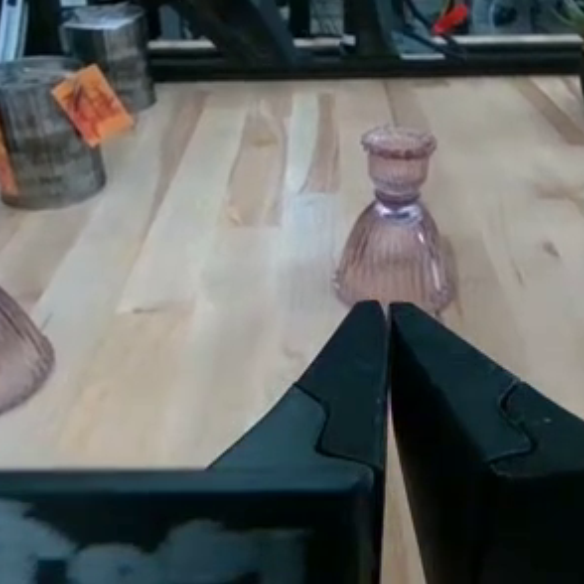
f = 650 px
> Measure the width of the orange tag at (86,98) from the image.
~3.3cm
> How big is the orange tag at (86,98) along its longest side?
~4.6cm
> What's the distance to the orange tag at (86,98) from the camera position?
~44.4cm
